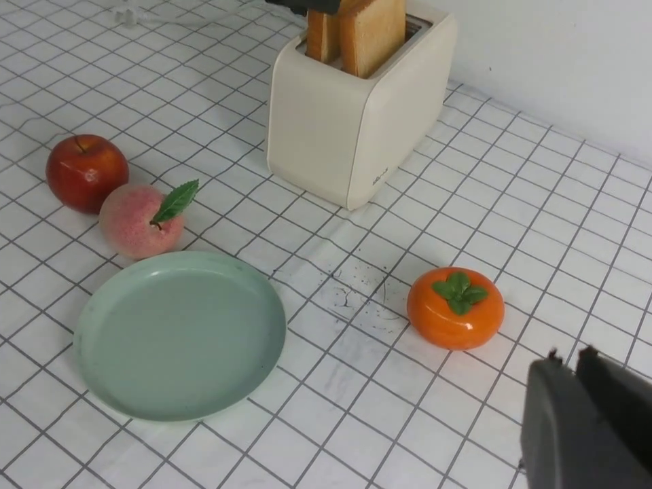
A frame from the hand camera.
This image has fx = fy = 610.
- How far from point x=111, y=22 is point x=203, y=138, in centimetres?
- 33.7 centimetres
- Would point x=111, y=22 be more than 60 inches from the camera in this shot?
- no
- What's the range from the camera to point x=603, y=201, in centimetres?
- 76.3 centimetres
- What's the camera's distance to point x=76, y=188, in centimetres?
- 62.7 centimetres
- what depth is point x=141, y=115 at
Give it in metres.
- 0.820 metres
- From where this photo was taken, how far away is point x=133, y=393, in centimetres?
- 52.8 centimetres
